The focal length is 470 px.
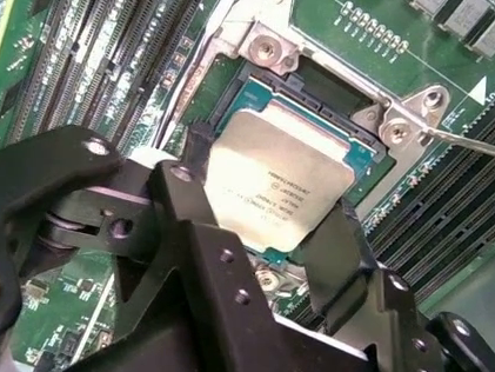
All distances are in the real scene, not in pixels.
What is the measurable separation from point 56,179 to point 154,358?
1.65 inches

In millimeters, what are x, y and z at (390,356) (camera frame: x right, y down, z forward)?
(28, 33, 88)

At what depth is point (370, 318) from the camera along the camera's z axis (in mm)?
109

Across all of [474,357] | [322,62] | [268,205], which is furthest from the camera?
[268,205]

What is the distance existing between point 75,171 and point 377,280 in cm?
7.8

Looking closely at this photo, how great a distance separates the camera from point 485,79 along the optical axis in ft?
0.45

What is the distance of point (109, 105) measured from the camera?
5.43 inches

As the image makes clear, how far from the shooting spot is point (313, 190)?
14.6 centimetres

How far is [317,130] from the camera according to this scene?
0.14 meters

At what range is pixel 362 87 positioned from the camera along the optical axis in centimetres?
13.3

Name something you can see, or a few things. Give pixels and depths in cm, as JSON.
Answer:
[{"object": "cpu", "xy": [273, 184], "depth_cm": 14.5}]

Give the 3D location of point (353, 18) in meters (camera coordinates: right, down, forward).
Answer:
(0.028, -0.044, 0.128)

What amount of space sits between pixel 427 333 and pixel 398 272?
0.246 feet

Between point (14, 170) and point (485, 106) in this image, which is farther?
point (485, 106)

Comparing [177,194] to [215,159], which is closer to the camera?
[177,194]

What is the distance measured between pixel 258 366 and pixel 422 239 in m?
0.12

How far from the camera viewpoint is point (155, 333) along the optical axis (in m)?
0.07

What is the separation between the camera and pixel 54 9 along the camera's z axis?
12.4cm
